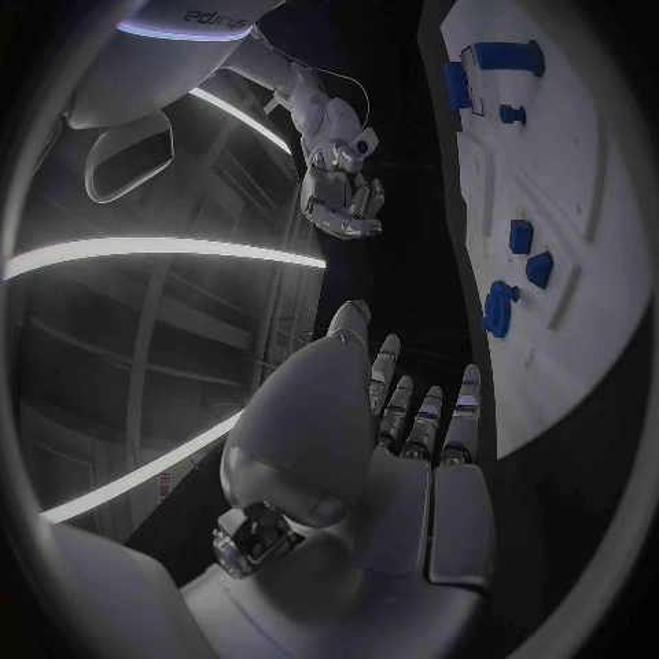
Does point column 486, row 194 fall at a range of less than 0.3 m from the camera? (yes/no) -> yes
